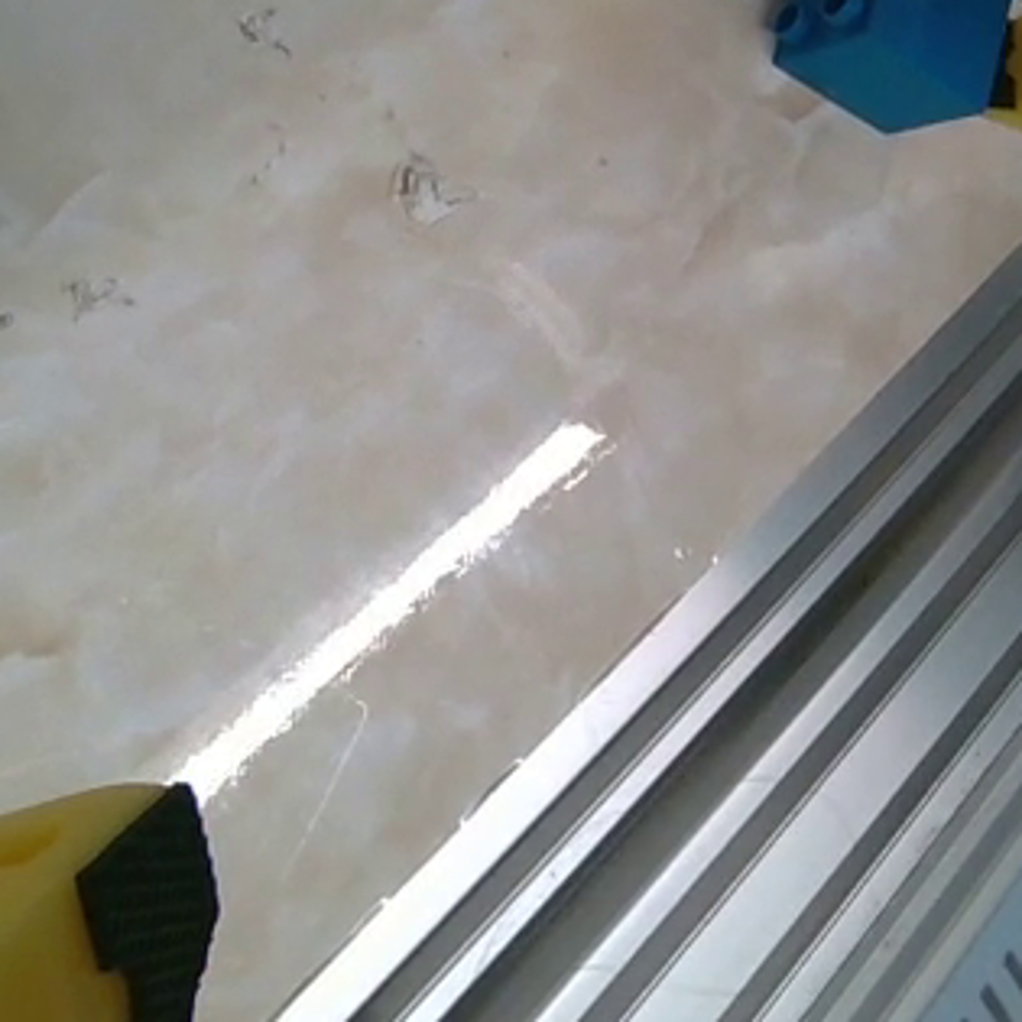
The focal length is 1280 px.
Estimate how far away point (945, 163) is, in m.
0.32
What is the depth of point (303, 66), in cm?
23.1
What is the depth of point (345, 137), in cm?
23.6
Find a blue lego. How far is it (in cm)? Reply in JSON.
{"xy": [897, 37], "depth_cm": 27.1}
